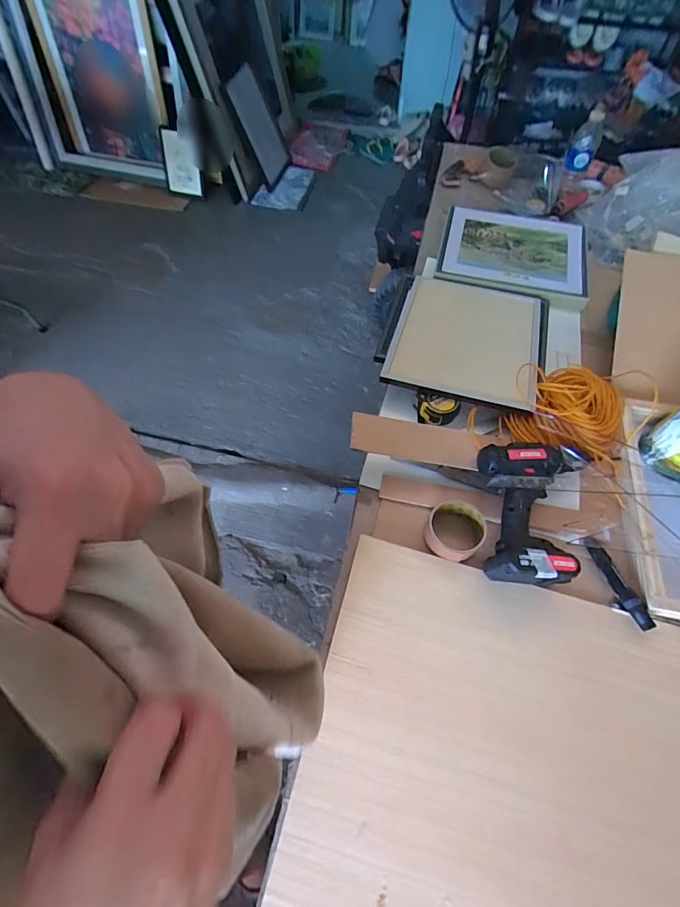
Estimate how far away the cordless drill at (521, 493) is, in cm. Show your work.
Edges: (530, 443), (530, 585)
True size across the view ≈ 20.9 cm
Apparent size = 585 − 443 = 142 px
Focal length ≈ 410 px
Depth = focal length × true size / apparent size = 410 × 20.9 / 142 = 60.3 cm
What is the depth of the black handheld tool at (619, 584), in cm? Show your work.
Edges: (583, 540), (651, 629)
True size across the view ≈ 16.1 cm
Apparent size = √((651 − 583)² + (629 − 540)²) = 112 px
Depth = focal length × true size / apparent size = 410 × 16.1 / 112 = 58.9 cm
